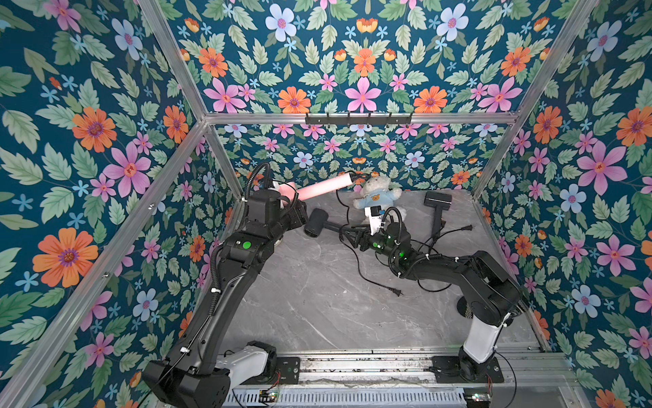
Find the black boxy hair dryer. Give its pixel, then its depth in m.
(441, 201), 1.122 m
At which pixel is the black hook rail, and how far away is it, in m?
(329, 120), 0.941 m
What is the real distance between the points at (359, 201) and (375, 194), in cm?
7.8
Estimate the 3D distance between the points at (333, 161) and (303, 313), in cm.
64.8
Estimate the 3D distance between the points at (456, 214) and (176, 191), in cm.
112.6
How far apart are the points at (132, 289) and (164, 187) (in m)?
0.290
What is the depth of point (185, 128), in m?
0.868
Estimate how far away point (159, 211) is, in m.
0.764
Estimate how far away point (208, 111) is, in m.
0.940
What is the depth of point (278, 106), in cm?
92.5
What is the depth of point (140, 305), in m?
0.693
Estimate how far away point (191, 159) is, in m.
0.910
